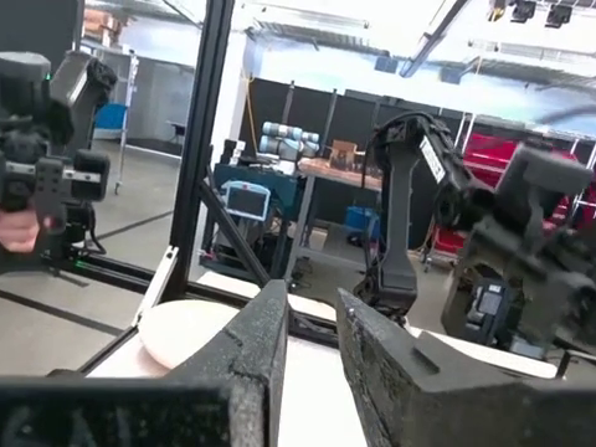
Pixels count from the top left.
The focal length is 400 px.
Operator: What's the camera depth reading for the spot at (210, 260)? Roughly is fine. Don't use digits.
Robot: Three hundred seven centimetres.
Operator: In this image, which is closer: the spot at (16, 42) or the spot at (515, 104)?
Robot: The spot at (16, 42).
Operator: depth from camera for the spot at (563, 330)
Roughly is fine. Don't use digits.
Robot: Thirty-eight centimetres.
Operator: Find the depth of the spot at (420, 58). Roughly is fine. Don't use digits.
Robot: Four hundred thirty-six centimetres.
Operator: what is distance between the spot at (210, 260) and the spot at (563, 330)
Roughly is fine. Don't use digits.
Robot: Two hundred eighty-five centimetres.
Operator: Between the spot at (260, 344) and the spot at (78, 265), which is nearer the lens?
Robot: The spot at (260, 344).
